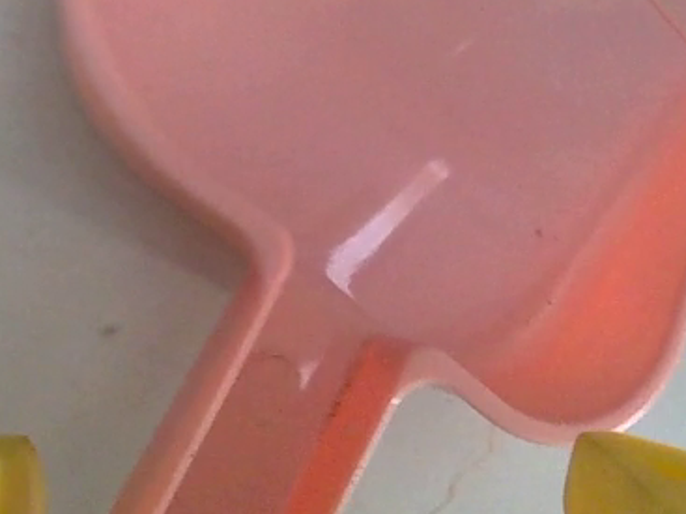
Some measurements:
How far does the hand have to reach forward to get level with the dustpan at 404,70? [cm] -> 7 cm forward.
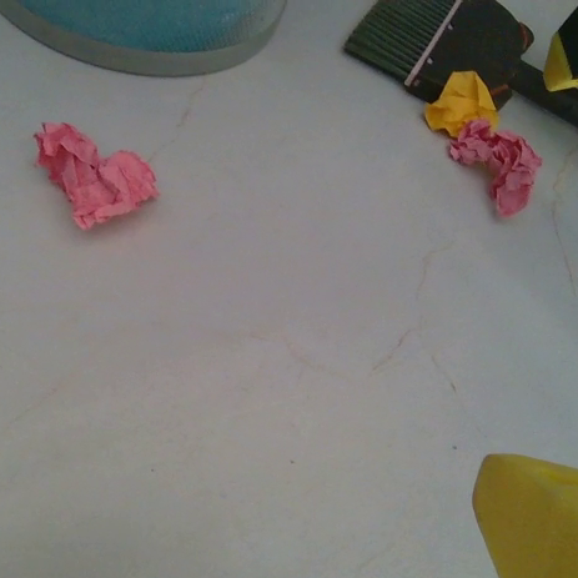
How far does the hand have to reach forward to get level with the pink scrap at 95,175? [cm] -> 16 cm forward.
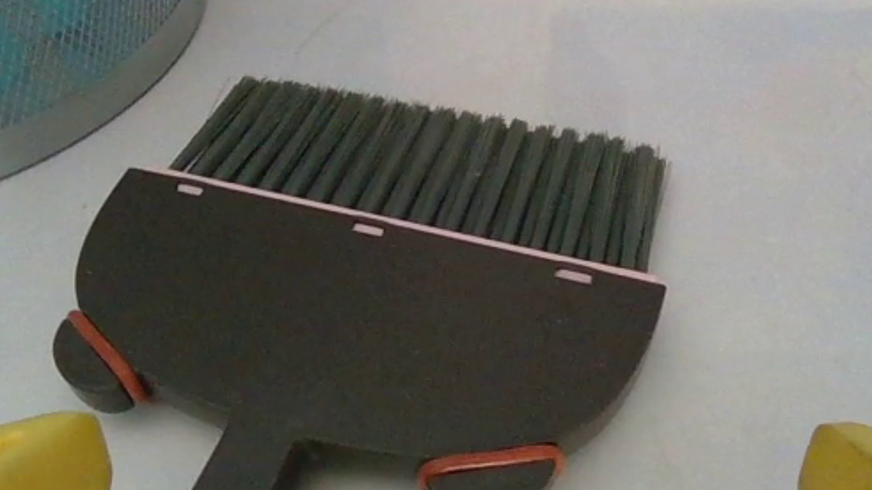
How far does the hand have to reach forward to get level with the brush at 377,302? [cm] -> 7 cm forward.
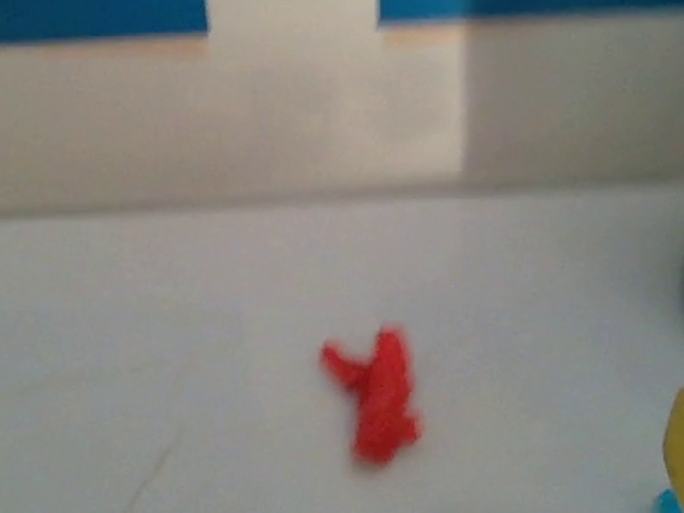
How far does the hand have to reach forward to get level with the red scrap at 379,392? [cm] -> 19 cm forward.
